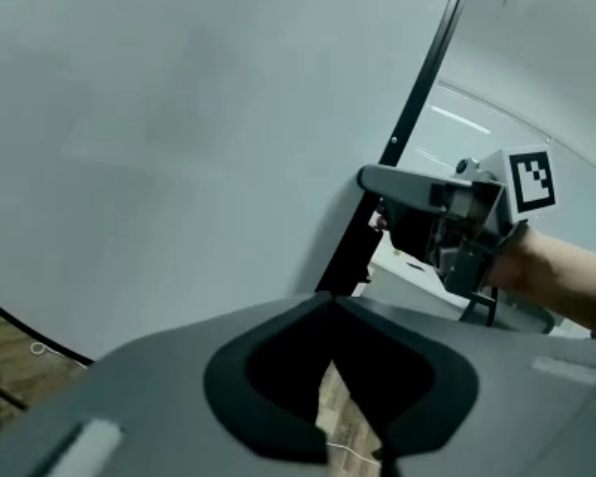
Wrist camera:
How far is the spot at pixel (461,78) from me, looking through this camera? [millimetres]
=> 1436 millimetres.
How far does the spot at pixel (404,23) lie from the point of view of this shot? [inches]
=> 5.5 inches.
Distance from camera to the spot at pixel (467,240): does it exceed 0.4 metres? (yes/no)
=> No.
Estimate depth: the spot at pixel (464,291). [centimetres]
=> 18.9 centimetres.
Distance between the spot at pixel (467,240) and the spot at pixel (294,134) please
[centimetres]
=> 18.5 centimetres.
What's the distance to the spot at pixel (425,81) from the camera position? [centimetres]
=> 17.1 centimetres.
